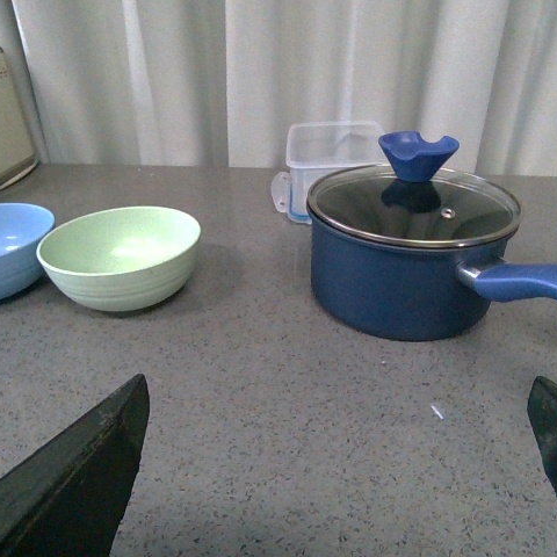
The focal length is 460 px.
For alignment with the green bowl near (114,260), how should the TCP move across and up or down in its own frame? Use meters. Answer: left by 0.181 meters / down by 0.134 meters
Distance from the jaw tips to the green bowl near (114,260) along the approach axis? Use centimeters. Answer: approx. 32.2 centimeters
